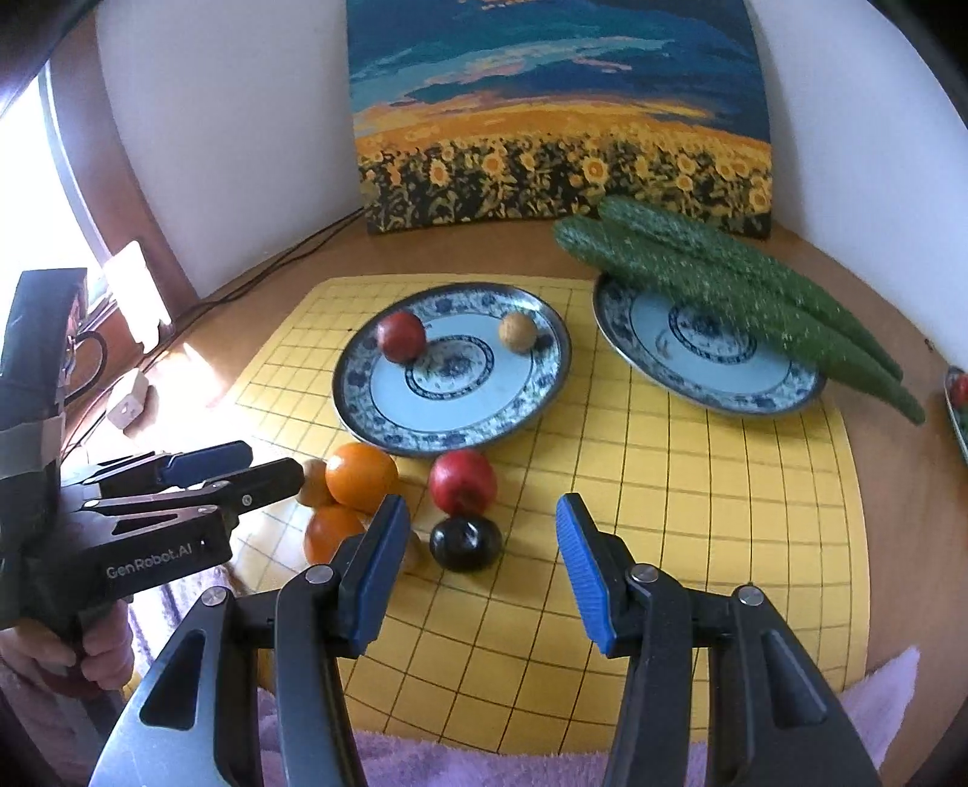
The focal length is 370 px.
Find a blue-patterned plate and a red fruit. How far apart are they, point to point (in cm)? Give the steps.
Blue-patterned plate: pixel (388, 418), depth: about 21.0 cm
Red fruit: pixel (401, 336), depth: about 22.3 cm
Gap across the image: about 5.0 cm
Depth gap = 22.3 - 21.0 = 1.3 cm
Straight-line distance = sqrt(gap across the image^2 + depth gap^2) = sqrt(5.0^2 + 1.3^2) = 5.2 cm
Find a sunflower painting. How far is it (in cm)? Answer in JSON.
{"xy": [563, 121], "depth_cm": 30.3}
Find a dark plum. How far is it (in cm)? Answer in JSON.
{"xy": [464, 543], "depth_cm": 13.6}
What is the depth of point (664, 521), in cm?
15.3
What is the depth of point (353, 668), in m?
0.13
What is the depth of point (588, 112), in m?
0.29
